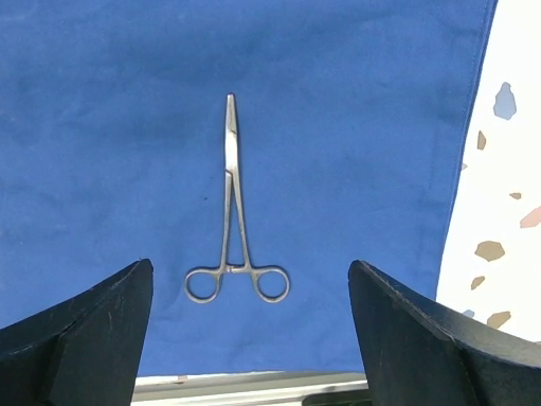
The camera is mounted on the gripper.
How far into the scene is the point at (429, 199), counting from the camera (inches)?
10.0 in from the camera.
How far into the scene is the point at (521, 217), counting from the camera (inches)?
10.6 in from the camera.
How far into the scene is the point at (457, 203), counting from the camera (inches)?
10.4 in from the camera.
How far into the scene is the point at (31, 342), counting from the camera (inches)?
2.9 in from the camera.
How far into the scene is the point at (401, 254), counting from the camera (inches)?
10.7 in from the camera.
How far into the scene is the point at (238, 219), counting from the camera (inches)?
10.1 in from the camera.
